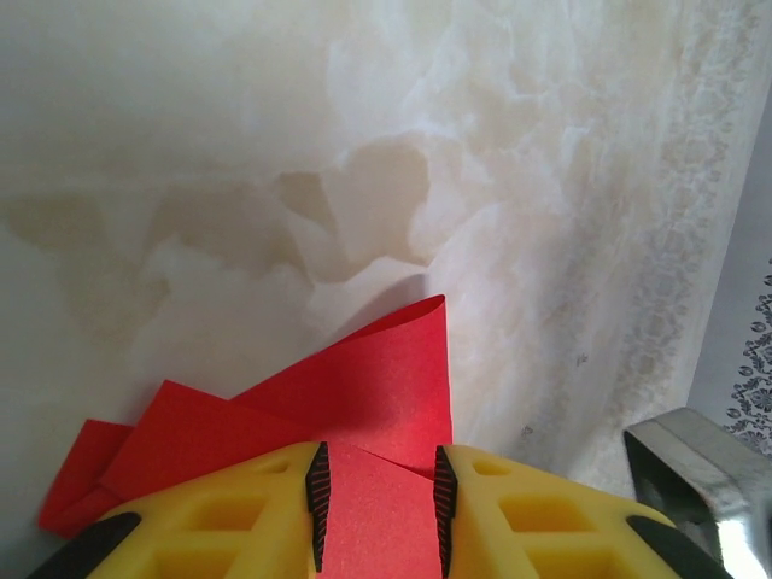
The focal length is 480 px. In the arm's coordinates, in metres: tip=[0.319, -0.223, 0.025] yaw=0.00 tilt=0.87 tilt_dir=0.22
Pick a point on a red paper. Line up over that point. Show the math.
Red paper: pixel (363, 399)
Going straight down, the gripper lands at: (345, 446)
Gap right in the image ≈ 0.005 m
Gap up in the image ≈ 0.009 m
Image right, in the arm's axes = (cos(yaw), sin(yaw)) = (cos(0.00), sin(0.00)) = (1.000, 0.000)
Image up, in the arm's axes = (-sin(yaw), cos(yaw)) = (0.000, 1.000)
Move = gap right * image right + gap up * image up = 0.005 * (1.000, 0.000) + 0.009 * (0.000, 1.000) = (0.005, 0.009) m
Target = tip + move = (0.319, -0.223) + (0.005, 0.009) = (0.324, -0.214) m
Distance to move = sqrt(0.005^2 + 0.009^2) = 0.010 m
Lined up already (within 0.02 m)? 0.010 < 0.02, so yes
